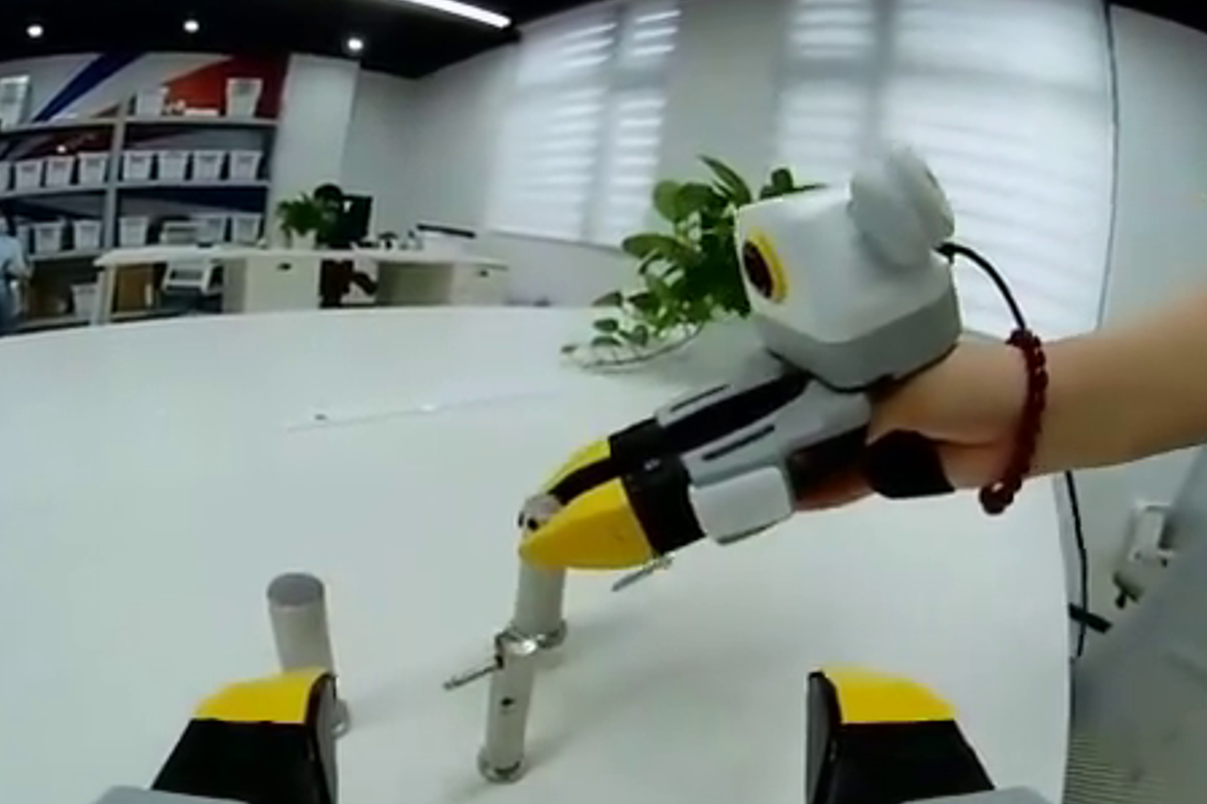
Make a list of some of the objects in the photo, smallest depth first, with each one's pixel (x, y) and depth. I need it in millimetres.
metal tube: [501, 756]; 175 mm
green potted plant: [689, 270]; 836 mm
white desk: [254, 278]; 2545 mm
white storage bin: [243, 95]; 3870 mm
white storage bin: [205, 165]; 3884 mm

